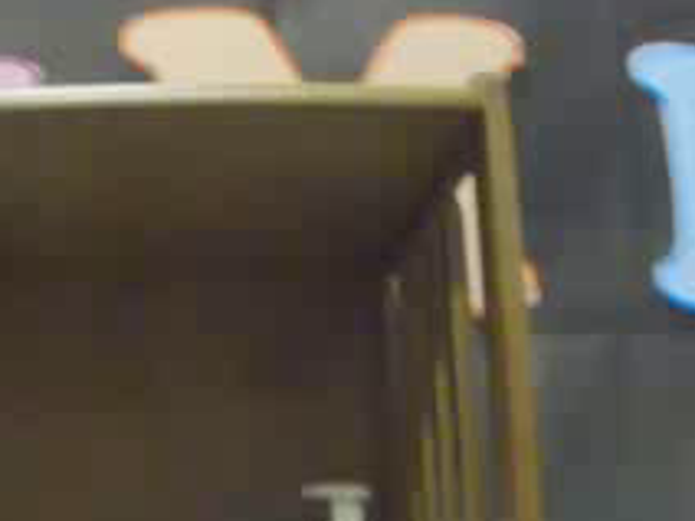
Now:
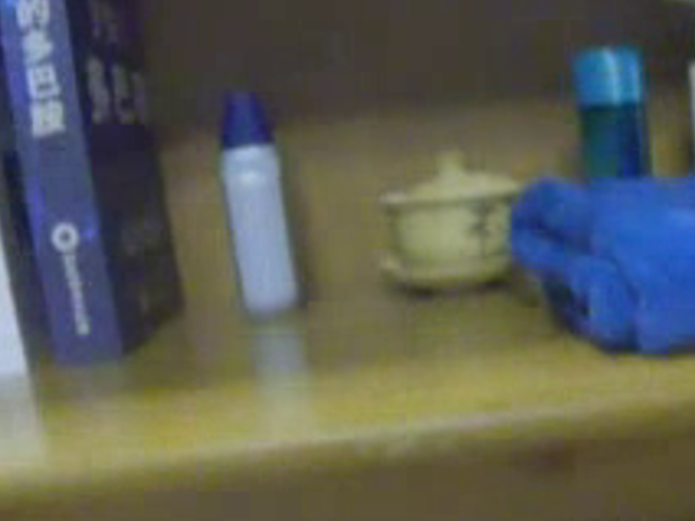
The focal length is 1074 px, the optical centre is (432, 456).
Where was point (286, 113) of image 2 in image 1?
out of view
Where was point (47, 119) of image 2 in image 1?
out of view
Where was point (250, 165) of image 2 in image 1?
out of view
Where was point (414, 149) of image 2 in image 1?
out of view
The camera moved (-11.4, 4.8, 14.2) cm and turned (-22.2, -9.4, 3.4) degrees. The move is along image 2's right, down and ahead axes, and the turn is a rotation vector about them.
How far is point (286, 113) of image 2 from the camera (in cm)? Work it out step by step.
In image 1: out of view, so can't triangulate
Depth ≈ 64.0 cm
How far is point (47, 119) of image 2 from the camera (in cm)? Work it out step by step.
In image 1: out of view, so can't triangulate
Depth ≈ 47.7 cm
